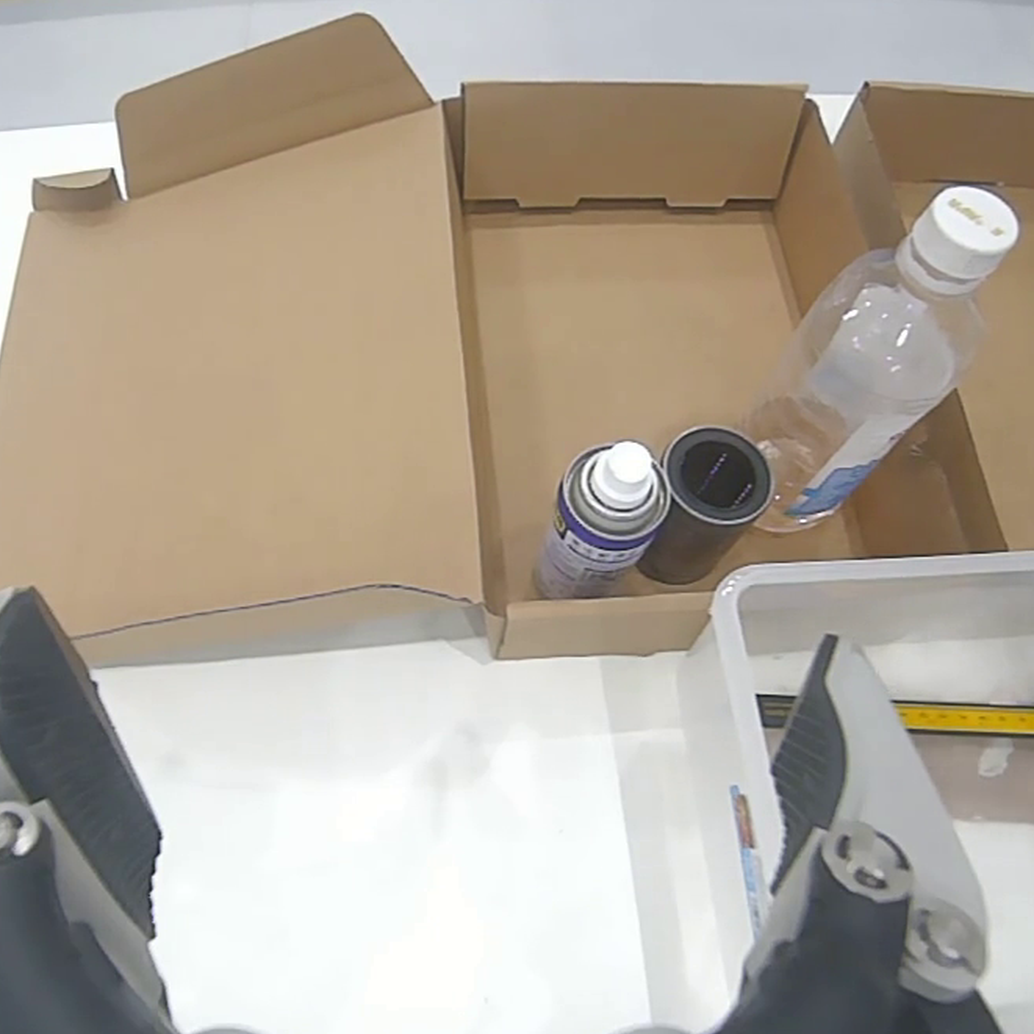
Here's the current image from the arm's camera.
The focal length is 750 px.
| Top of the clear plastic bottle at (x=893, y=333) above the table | 18 cm |
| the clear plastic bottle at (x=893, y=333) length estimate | 13 cm |
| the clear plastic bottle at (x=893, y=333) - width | 6 cm |
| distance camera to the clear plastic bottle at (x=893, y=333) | 27 cm |
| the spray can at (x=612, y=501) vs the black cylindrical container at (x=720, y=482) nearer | the spray can |
